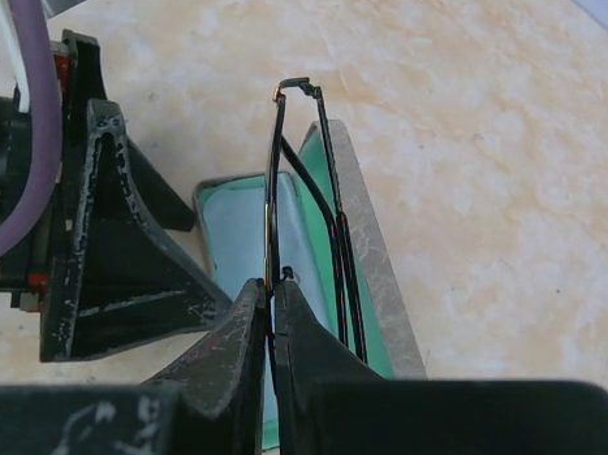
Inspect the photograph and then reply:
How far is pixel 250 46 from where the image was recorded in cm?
37.2

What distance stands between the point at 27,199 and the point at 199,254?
0.554 ft

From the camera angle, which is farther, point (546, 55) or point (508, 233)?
point (546, 55)

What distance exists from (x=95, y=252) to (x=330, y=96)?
24.1 cm

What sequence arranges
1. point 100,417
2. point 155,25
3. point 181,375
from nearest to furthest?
1. point 100,417
2. point 181,375
3. point 155,25

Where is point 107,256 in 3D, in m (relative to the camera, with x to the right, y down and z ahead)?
(-0.072, 0.011, 0.185)

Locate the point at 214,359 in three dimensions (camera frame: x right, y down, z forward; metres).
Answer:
(-0.015, 0.022, 0.085)

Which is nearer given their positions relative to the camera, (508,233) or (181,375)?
(181,375)

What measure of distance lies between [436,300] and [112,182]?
9.62 inches

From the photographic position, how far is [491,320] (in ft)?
1.15

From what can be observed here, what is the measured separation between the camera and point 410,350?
24.1 cm

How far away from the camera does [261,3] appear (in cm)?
38.7

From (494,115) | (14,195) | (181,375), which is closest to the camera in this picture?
(181,375)

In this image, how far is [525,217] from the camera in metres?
0.39

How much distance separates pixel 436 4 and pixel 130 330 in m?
0.37

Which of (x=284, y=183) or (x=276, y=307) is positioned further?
(x=284, y=183)

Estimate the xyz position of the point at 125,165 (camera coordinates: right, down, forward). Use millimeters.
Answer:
(-58, -20, 163)

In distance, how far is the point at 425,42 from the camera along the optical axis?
1.363 feet

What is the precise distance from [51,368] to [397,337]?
187 millimetres

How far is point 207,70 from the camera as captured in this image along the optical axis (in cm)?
35.6

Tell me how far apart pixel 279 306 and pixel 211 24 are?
310 mm

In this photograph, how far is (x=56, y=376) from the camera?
274 mm

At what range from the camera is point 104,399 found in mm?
33
